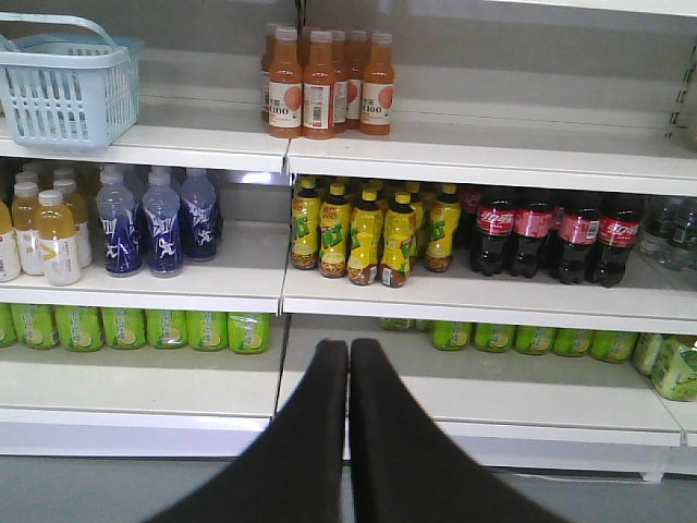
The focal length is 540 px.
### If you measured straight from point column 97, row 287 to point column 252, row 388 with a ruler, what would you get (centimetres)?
39.9 cm

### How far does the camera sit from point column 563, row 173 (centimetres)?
97.9 cm

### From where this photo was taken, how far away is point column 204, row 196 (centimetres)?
115.3 cm

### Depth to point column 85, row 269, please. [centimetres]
113.0 cm

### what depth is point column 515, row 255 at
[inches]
47.8 in

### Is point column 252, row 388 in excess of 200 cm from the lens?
no

